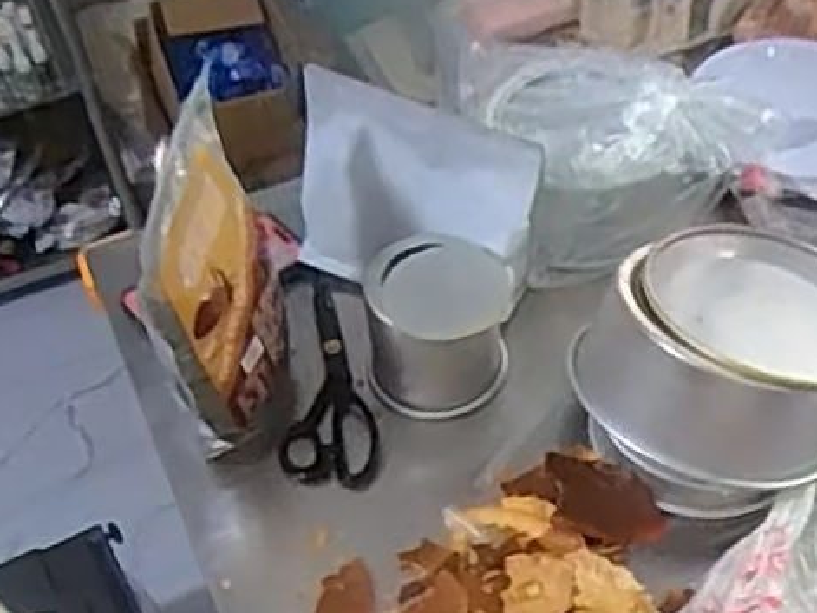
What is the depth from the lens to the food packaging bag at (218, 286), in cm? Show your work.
Edge pixels: (203, 72), (218, 456)
Actual size across the view ≈ 27.4 cm
Apparent size = √((218 − 203)² + (456 − 72)²) = 384 px
Focal length ≈ 1160 px
Distance = focal length × actual size / apparent size = 1160 × 27.4 / 384 = 82.8 cm
